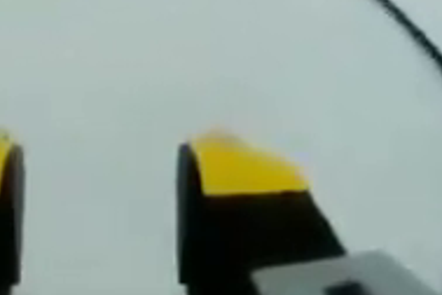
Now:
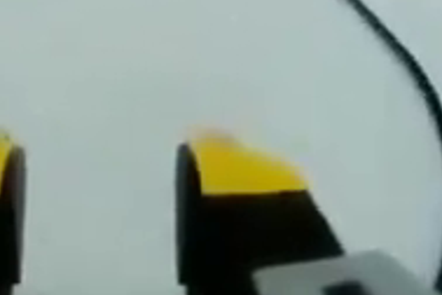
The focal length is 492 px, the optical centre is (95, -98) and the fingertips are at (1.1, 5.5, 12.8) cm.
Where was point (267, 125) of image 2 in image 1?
[279, 128]
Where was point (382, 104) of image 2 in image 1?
[407, 106]
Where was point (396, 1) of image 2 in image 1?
[426, 5]
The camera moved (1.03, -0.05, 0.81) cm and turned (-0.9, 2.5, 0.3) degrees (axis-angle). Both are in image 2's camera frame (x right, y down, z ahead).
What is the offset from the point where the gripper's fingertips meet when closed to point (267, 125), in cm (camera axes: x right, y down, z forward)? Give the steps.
In image 1: (279, 128)
Lens distortion: too large to triangulate
Depth by eye ≈ 18.2 cm
Right of the camera ≈ 7.2 cm
Down from the camera ≈ 9.3 cm
From the fingertips = (right, down, depth) − fingertips = (7.2, 9.3, 18.2) − (1.1, 5.5, 12.8) = (6.1, 3.8, 5.4) cm
Is that point where the fingertips would close? no
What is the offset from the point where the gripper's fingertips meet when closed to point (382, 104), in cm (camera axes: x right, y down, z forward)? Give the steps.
In image 1: (407, 106)
Lens distortion: too large to triangulate
Depth by eye ≈ 18.4 cm
Right of the camera ≈ 13.2 cm
Down from the camera ≈ 9.3 cm
From the fingertips = (right, down, depth) − fingertips = (13.2, 9.3, 18.4) − (1.1, 5.5, 12.8) = (12.1, 3.8, 5.6) cm
Is that point where the fingertips would close? no
